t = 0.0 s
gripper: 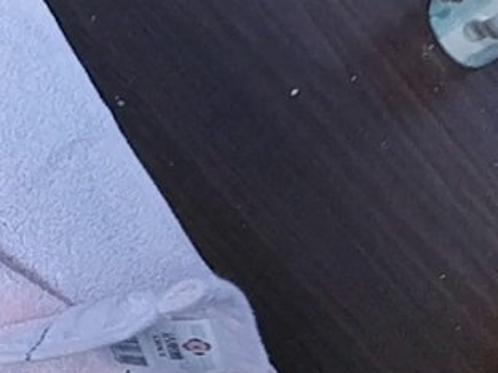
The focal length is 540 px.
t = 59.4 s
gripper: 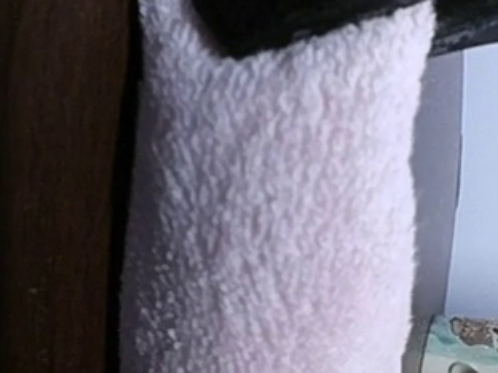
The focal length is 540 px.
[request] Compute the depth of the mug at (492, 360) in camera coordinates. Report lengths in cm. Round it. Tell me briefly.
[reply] Roughly 44 centimeters from the viewpoint.
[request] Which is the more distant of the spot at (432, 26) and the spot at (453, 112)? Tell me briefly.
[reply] The spot at (453, 112), by depth.
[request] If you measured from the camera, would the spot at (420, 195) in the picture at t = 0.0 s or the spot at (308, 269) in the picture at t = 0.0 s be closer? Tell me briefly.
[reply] That's the spot at (308, 269) in the picture at t = 0.0 s.
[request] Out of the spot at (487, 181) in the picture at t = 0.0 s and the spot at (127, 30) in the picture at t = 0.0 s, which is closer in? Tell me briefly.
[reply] The spot at (127, 30) in the picture at t = 0.0 s is the nearer one.
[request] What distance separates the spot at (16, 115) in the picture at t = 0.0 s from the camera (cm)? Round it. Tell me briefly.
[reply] Somewhere near 25 centimeters.
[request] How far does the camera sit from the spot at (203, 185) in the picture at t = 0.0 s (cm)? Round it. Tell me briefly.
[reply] Somewhere near 29 centimeters.
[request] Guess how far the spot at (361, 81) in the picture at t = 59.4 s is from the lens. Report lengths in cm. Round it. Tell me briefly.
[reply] Around 7 centimeters.
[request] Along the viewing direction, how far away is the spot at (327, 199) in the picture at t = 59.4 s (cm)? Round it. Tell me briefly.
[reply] 7 centimeters.
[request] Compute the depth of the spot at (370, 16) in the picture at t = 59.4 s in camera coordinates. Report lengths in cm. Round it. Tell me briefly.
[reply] Around 7 centimeters.
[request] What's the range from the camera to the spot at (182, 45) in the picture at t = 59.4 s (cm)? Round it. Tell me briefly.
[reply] Around 8 centimeters.
